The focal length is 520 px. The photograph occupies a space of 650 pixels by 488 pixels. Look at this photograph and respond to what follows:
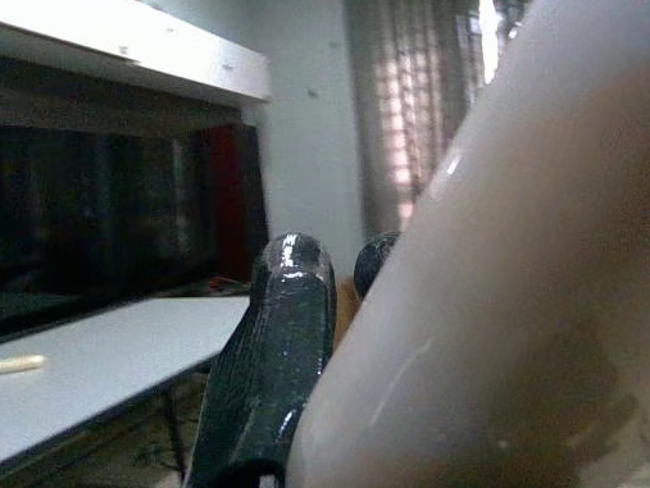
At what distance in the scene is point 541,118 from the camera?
0.149 ft

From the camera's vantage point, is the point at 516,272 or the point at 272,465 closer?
the point at 516,272

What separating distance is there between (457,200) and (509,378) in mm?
18

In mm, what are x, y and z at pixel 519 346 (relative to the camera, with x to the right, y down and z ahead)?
(18, 10, 49)

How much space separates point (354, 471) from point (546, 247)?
0.032m

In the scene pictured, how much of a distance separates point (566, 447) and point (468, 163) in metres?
0.030

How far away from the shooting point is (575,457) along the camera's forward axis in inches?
2.09

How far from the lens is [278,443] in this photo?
0.070 m

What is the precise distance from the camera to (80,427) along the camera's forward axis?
28.40 inches

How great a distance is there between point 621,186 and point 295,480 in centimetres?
4.9

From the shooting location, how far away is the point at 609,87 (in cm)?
4.3

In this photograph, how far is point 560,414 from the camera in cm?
5.1

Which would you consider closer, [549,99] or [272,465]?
[549,99]

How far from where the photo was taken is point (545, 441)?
0.171ft

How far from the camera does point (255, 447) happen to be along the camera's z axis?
7.0 centimetres

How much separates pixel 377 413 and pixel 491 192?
2.7 cm

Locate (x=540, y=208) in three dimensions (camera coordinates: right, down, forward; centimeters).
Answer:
(1.9, -0.3, 4.6)

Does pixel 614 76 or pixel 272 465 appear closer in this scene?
pixel 614 76

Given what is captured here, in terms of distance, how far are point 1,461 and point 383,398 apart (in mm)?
744

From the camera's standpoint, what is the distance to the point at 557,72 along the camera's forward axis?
45 millimetres

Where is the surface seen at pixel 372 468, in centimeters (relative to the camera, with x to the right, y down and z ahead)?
(0.5, 2.4, 5.8)
